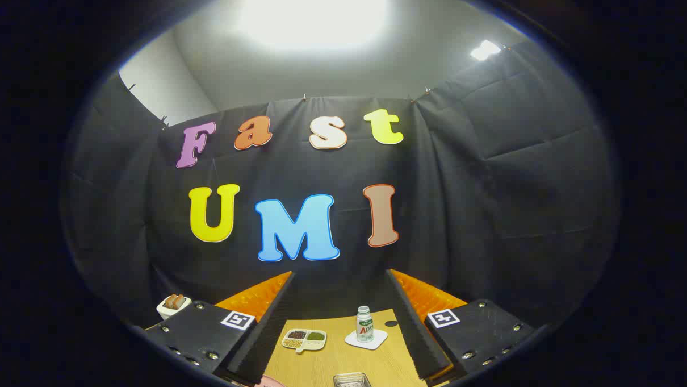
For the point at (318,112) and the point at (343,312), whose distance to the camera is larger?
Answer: It would be the point at (318,112).
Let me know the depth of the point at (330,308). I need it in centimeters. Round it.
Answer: Its depth is about 70 cm.
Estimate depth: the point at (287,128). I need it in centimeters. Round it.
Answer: Around 85 cm.
